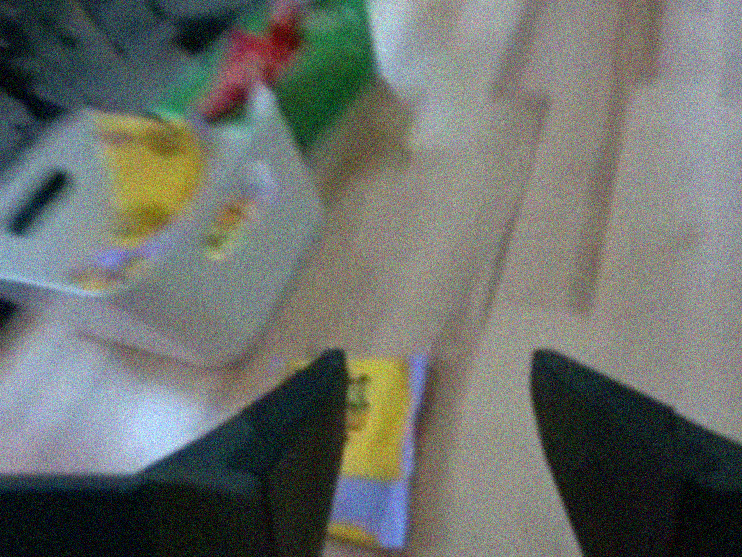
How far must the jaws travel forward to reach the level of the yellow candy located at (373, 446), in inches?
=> 2.6 inches
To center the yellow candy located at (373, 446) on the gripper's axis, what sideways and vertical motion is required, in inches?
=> left 0.7 inches and down 2.8 inches
